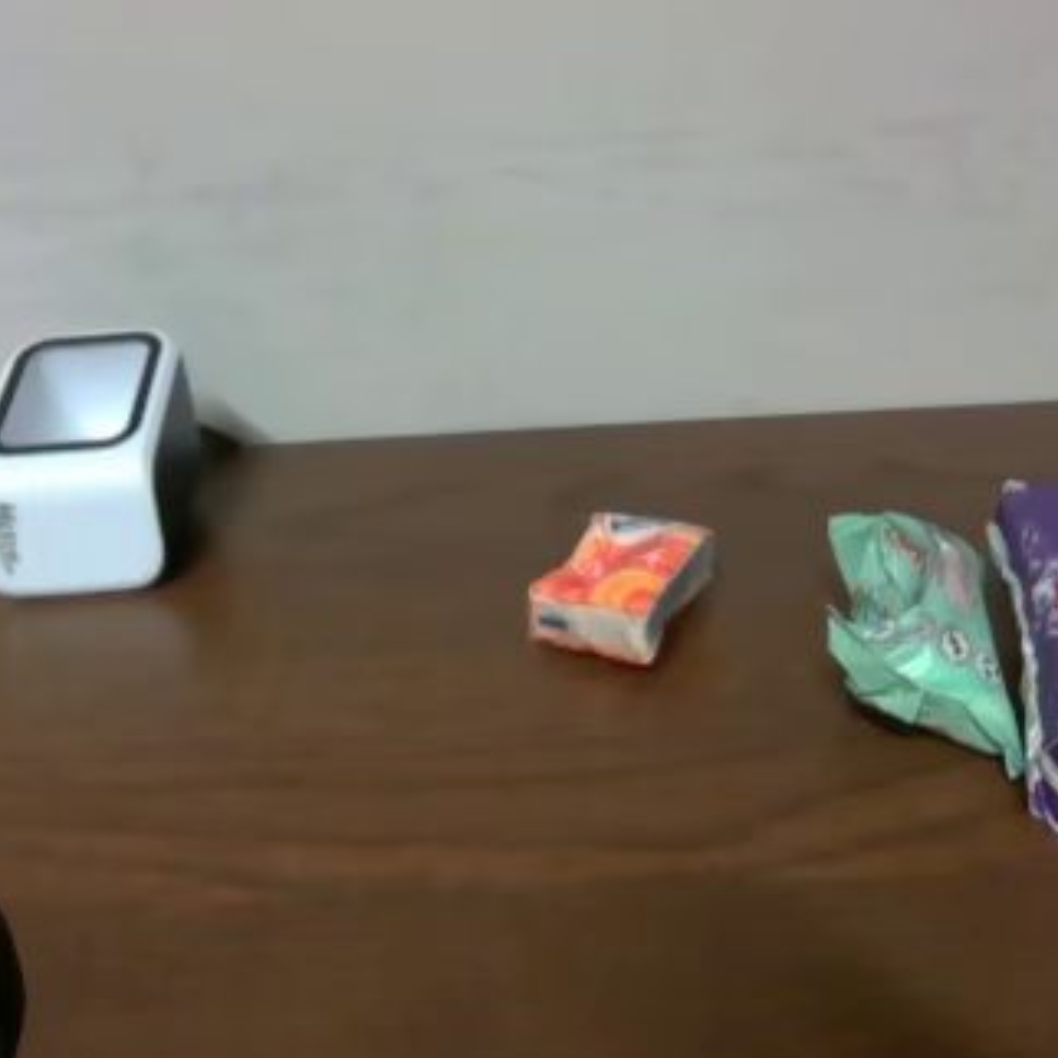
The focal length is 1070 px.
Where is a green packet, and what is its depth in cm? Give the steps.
Position in the image: (911, 642)
Endpoints: (842, 664), (990, 633)
Size in pixels = √((990 − 842)² + (664 − 633)²) = 151 px
True size ≈ 5.1 cm
Depth = focal length × true size / size in pixels = 1070 × 5.1 / 151 = 36.1 cm
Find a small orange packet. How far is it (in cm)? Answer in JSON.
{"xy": [602, 602], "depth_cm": 40.0}
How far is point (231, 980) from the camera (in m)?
0.302
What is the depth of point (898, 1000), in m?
0.283
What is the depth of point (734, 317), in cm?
59.0
